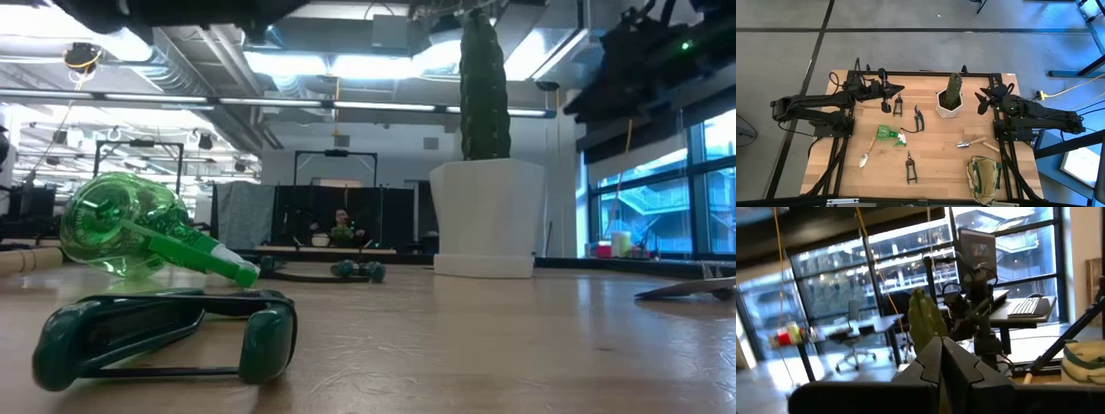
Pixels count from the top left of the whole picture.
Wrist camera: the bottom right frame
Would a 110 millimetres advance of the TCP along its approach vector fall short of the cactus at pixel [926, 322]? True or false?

True.

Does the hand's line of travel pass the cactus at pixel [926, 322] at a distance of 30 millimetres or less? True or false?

False.

